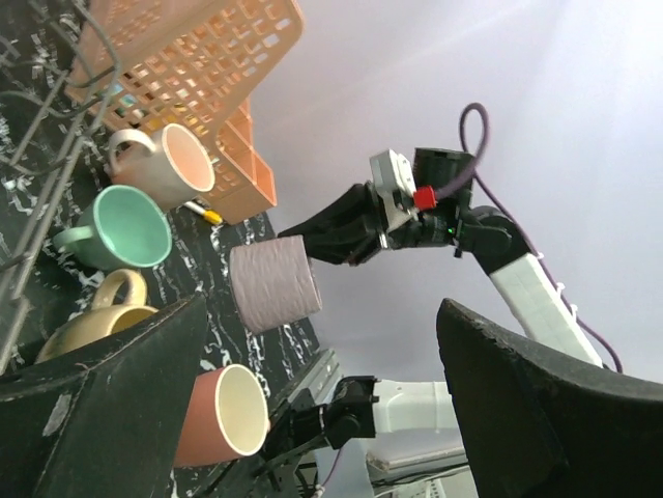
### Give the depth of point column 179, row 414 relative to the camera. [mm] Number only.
122

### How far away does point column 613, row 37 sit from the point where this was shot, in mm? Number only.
707

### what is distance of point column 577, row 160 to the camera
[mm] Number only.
746

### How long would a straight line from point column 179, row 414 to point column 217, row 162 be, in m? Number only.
0.507

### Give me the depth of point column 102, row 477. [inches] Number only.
3.2

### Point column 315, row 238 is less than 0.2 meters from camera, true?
no

